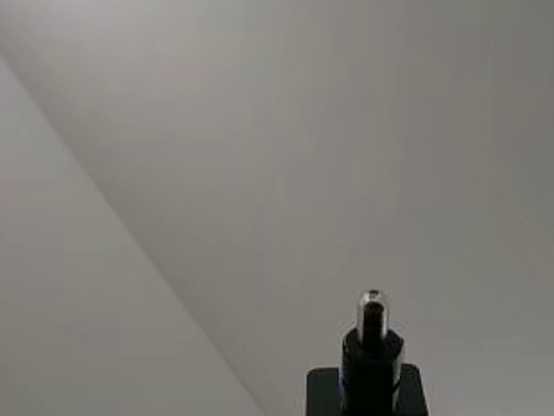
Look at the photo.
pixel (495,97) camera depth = 45.3 centimetres
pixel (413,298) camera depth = 62.8 centimetres
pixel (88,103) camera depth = 88.8 centimetres
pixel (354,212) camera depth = 62.3 centimetres
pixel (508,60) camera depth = 43.1 centimetres
